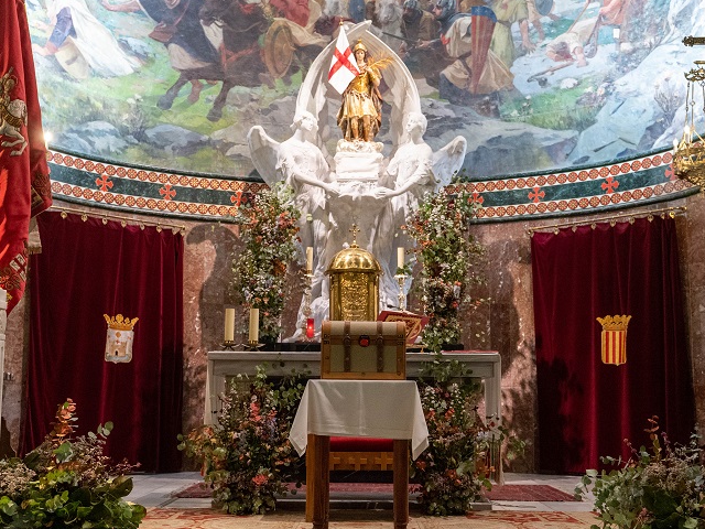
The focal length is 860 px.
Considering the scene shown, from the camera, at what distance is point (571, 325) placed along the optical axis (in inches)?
390

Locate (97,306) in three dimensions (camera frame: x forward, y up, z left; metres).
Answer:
(9.74, -0.48, 2.86)

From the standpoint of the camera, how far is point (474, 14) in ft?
36.3

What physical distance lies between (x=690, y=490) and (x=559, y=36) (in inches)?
302

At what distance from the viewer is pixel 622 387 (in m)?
9.39

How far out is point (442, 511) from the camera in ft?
21.8

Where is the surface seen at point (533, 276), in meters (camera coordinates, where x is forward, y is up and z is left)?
(10.25, -0.14, -2.16)

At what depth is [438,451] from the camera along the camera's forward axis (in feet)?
22.0

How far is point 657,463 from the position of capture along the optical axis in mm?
4472

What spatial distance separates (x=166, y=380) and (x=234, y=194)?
244cm

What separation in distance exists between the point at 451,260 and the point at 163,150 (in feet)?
14.5

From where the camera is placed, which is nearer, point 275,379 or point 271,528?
point 271,528

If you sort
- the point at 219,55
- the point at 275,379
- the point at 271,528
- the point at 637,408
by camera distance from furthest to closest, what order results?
1. the point at 219,55
2. the point at 637,408
3. the point at 275,379
4. the point at 271,528

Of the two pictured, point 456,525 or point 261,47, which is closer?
point 456,525

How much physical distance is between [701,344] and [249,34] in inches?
259

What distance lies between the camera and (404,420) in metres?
4.93

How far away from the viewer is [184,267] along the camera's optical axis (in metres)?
10.5

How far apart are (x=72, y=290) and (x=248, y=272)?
231 cm

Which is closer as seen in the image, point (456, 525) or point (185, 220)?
point (456, 525)

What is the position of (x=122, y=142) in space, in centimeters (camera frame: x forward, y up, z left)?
(1050, 147, 277)

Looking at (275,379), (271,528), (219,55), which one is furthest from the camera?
(219,55)

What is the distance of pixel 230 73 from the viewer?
36.2ft

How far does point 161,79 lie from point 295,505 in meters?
6.02
